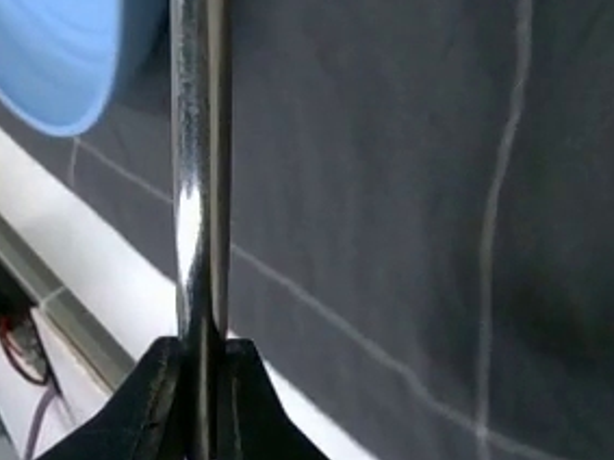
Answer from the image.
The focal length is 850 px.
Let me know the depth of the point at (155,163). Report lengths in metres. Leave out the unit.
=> 0.249
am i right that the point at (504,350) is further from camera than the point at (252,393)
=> Yes
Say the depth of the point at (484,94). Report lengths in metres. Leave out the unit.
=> 0.127
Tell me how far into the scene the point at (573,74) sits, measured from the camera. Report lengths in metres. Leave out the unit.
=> 0.113
